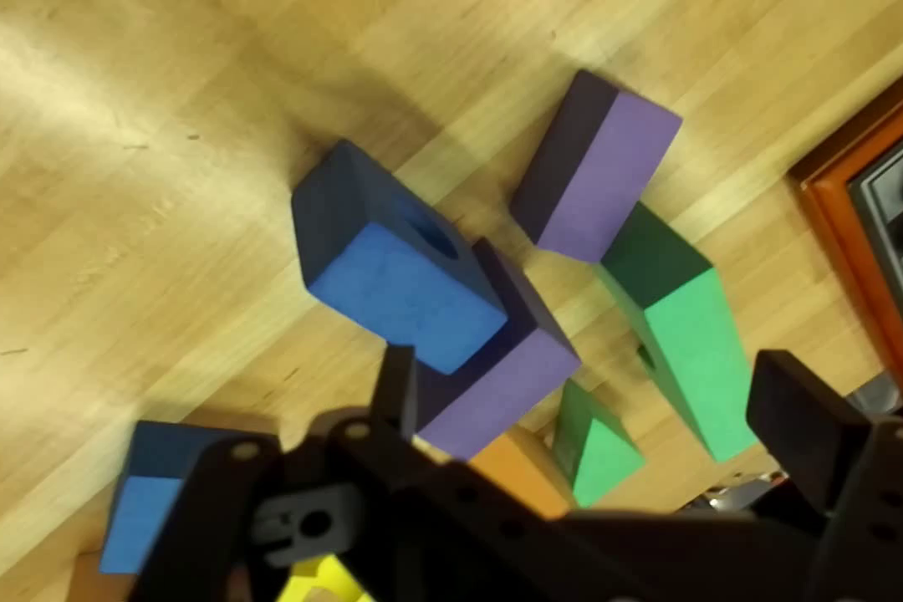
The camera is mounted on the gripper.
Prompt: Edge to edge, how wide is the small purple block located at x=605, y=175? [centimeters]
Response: Roughly 5cm

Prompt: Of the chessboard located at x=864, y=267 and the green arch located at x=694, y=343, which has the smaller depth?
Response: The green arch

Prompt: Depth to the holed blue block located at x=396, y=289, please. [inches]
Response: Roughly 9in

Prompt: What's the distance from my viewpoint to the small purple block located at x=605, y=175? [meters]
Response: Roughly 0.27m

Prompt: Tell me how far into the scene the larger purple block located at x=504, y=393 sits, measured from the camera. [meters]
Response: Roughly 0.27m

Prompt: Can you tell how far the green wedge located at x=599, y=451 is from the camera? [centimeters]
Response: Roughly 40cm

